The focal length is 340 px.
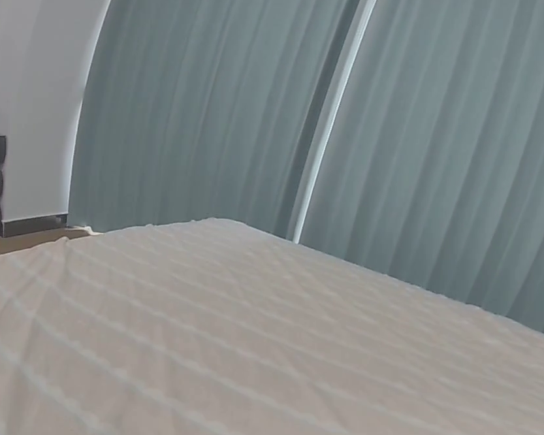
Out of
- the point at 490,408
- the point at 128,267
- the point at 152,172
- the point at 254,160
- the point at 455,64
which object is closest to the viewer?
the point at 490,408

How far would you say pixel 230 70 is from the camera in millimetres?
1697

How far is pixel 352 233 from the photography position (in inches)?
59.51

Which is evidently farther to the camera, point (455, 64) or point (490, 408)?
point (455, 64)

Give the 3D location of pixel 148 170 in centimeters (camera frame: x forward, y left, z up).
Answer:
(193.0, 68.7, 27.2)

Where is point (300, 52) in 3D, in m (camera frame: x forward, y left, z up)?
(1.556, -0.106, 0.769)

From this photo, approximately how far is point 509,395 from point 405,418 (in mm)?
284

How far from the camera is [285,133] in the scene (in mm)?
1607

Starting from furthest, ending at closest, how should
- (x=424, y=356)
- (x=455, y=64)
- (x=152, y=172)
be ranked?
(x=152, y=172) → (x=455, y=64) → (x=424, y=356)

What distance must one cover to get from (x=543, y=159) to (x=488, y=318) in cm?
79.2

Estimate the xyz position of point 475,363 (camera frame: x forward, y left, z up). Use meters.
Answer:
(0.578, -0.425, -0.298)

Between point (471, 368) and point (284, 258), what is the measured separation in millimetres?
618

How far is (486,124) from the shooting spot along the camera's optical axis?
126.1 centimetres

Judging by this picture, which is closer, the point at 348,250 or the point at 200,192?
the point at 348,250

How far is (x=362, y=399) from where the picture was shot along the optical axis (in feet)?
1.35

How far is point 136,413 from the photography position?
318mm

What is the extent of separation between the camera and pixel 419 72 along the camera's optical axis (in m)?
1.36

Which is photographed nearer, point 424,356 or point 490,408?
point 490,408

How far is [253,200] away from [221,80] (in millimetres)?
624

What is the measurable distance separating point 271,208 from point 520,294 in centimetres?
123.8

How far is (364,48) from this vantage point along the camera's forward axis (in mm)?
1444

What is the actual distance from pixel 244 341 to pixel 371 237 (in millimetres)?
1089

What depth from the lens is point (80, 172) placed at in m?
2.15
